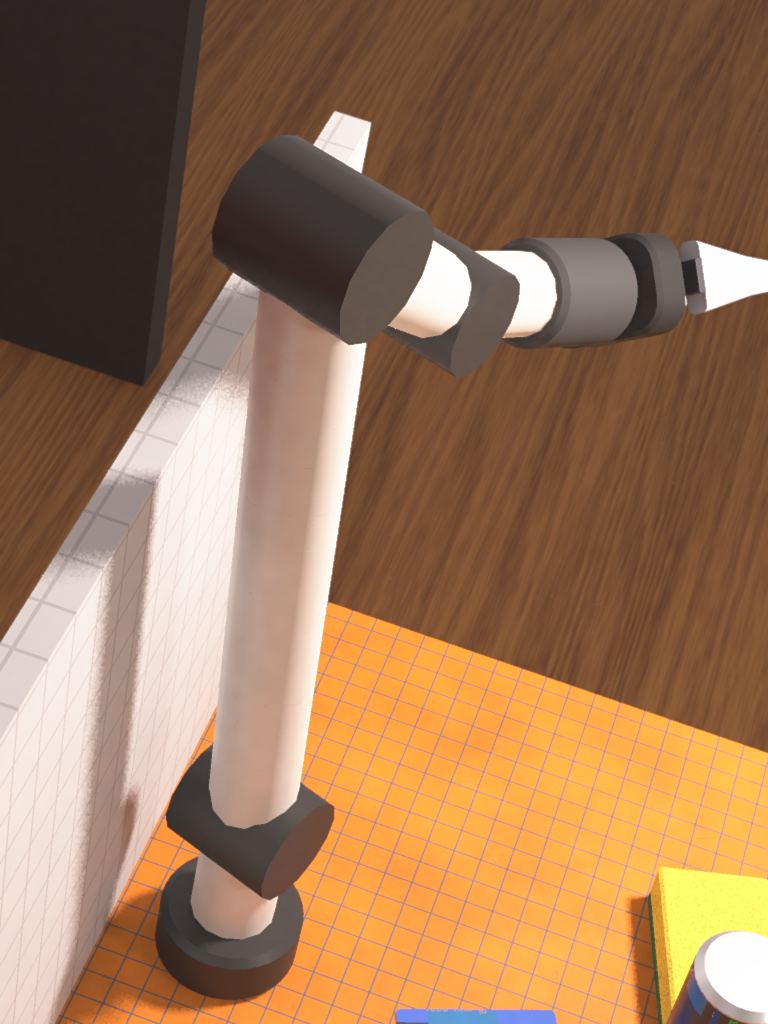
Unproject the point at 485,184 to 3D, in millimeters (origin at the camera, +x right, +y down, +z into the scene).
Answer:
(134, -431, 3017)

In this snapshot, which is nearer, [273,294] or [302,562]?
[273,294]

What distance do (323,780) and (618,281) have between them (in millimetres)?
333

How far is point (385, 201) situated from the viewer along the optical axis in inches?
33.13

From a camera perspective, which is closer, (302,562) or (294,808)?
(302,562)

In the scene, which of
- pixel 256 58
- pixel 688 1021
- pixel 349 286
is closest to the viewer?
pixel 349 286

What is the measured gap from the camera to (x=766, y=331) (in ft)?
9.468

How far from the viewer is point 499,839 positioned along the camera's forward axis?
1293 mm

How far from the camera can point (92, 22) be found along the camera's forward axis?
231.7cm

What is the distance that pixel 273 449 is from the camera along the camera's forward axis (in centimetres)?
92.1

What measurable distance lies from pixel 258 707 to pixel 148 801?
0.197m

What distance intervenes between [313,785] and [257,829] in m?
0.195

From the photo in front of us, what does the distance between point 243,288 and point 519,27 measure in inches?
91.98

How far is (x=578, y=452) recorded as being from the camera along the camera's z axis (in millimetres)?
2657

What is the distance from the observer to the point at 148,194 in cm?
243.4

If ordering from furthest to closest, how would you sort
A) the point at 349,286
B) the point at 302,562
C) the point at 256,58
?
the point at 256,58
the point at 302,562
the point at 349,286

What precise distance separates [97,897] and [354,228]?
0.462 m

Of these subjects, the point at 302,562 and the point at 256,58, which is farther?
the point at 256,58

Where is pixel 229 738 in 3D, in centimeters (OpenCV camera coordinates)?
(-7.2, 10.5, 106.7)

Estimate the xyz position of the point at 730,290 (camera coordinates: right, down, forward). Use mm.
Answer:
(188, -120, 1242)

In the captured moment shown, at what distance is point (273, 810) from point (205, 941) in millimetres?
107

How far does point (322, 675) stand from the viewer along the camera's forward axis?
1361 mm

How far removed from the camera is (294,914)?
1189 mm
